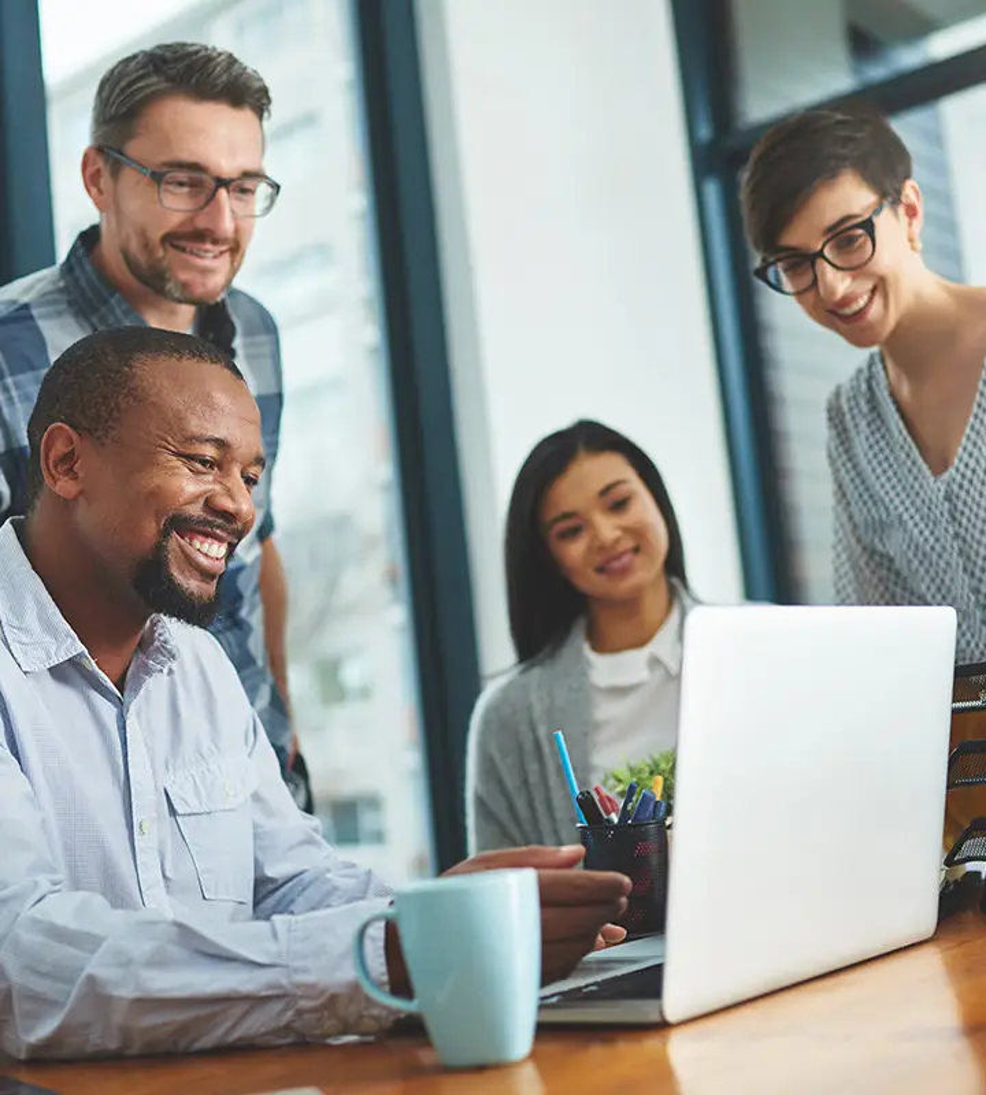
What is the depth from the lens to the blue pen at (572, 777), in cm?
139.2
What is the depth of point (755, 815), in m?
1.023
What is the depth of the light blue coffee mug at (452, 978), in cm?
87.0
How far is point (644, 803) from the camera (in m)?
1.312
